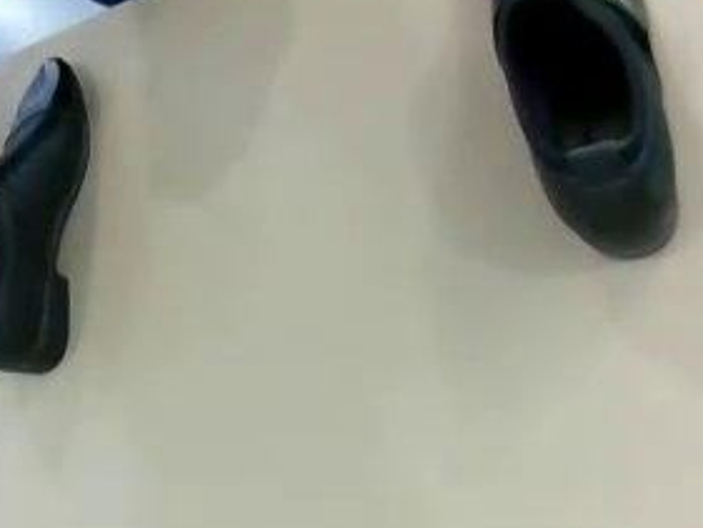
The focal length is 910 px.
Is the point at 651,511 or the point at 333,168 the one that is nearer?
the point at 651,511

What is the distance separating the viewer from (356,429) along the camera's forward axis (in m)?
0.540

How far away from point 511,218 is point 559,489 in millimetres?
159

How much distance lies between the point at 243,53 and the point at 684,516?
17.41 inches

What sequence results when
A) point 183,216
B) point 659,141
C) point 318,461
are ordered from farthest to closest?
point 183,216
point 318,461
point 659,141

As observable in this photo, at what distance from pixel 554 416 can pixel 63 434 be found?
0.362 metres

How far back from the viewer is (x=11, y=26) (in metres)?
2.234

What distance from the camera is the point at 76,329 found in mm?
666

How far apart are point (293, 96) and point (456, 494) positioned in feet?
0.976

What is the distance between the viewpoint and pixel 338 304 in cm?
57.1

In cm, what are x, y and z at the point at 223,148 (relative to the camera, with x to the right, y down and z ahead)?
(-9.0, -8.4, 64.9)

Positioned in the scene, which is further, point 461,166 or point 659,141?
point 461,166

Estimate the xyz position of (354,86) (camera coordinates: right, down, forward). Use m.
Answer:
(0.004, -0.121, 0.613)

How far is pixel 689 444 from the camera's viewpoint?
451 millimetres

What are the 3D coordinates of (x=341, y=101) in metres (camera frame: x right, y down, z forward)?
(-0.005, -0.111, 0.615)

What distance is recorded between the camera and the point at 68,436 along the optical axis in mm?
640

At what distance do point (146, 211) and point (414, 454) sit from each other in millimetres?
283

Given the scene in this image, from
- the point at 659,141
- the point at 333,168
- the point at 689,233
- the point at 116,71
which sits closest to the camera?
the point at 659,141

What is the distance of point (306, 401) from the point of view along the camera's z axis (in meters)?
0.560

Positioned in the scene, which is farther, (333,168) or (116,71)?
(116,71)

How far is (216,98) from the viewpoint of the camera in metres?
0.666

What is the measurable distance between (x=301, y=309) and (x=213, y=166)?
0.451 ft

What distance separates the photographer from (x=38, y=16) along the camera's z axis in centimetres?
216.9
